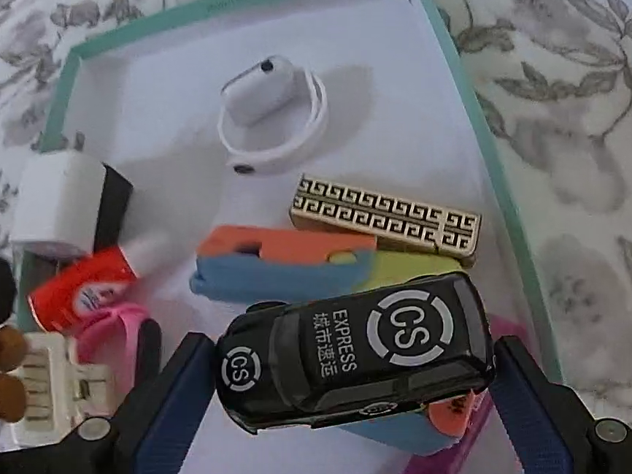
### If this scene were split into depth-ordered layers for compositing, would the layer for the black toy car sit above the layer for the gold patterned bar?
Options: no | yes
yes

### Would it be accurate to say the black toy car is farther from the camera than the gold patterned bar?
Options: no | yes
no

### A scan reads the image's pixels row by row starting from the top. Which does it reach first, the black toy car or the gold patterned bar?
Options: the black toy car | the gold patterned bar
the gold patterned bar

